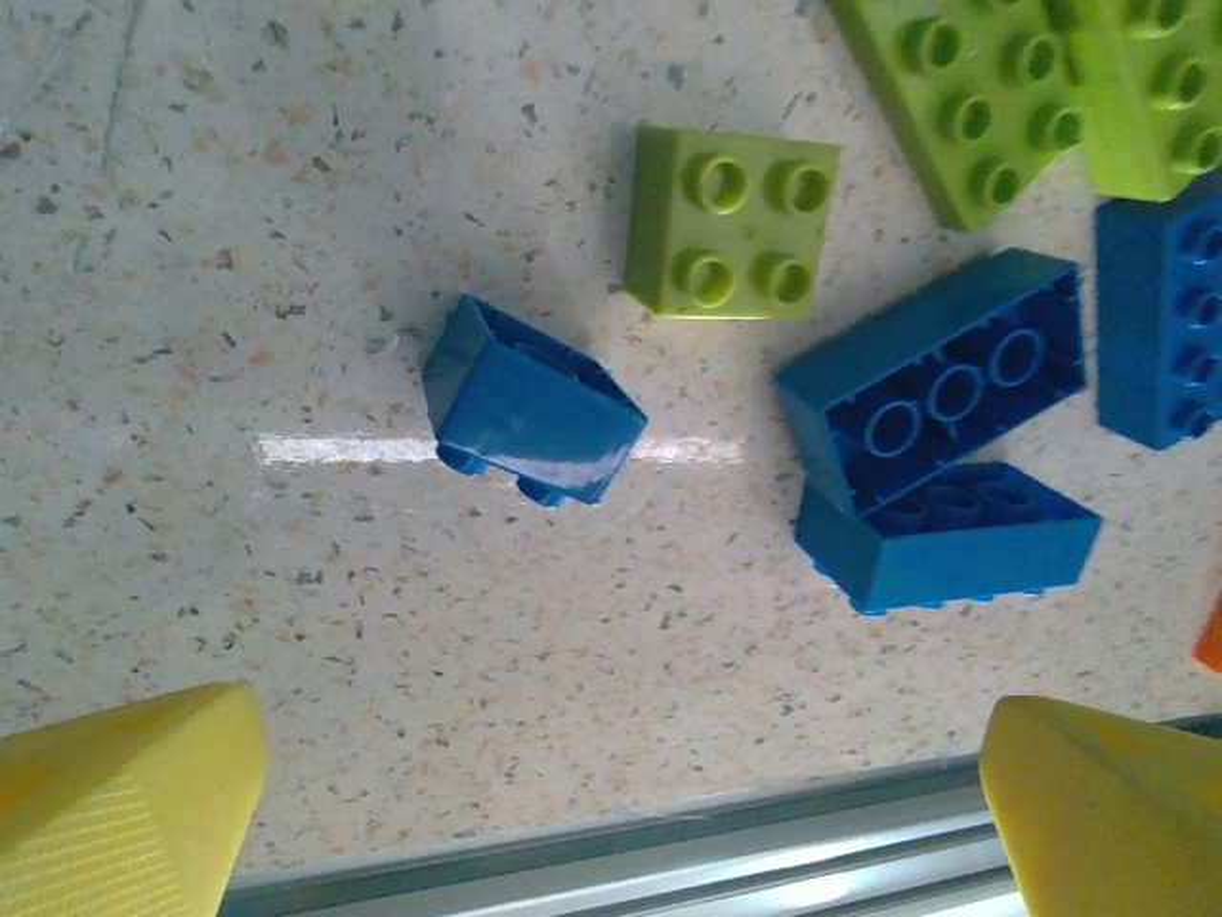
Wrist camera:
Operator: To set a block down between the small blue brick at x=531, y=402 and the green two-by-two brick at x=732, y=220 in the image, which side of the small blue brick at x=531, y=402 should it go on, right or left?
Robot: Right.
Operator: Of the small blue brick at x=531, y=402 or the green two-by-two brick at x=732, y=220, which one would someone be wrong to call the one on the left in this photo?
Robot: The green two-by-two brick.
